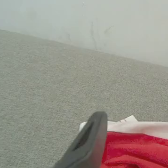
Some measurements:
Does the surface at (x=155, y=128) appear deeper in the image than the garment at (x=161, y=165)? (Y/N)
Y
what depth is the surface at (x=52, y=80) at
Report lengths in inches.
12.8 inches
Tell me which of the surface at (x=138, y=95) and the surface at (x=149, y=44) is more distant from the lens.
the surface at (x=149, y=44)
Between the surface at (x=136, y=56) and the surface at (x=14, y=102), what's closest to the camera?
the surface at (x=14, y=102)
